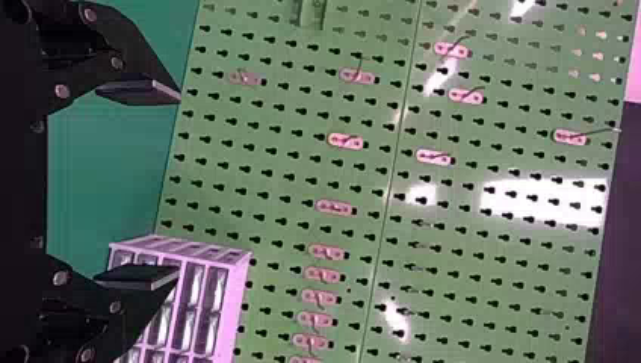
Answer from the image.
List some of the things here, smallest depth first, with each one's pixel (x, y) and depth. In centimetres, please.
- pink pegboard hook: [312, 342]; 71.2 cm
- pink pegboard hook: [316, 321]; 71.3 cm
- pink pegboard hook: [322, 298]; 71.4 cm
- pink pegboard hook: [325, 276]; 71.6 cm
- pink pegboard hook: [319, 251]; 71.8 cm
- pink pegboard hook: [325, 206]; 72.3 cm
- green perforated pegboard: [411, 180]; 72.4 cm
- pink pegboard hook: [337, 139]; 72.5 cm
- pink pegboard hook: [242, 77]; 72.7 cm
- pink pegboard hook: [425, 156]; 72.8 cm
- pink pegboard hook: [561, 135]; 72.9 cm
- pink pegboard hook: [349, 76]; 73.1 cm
- pink pegboard hook: [475, 97]; 73.1 cm
- pink pegboard hook: [443, 49]; 73.3 cm

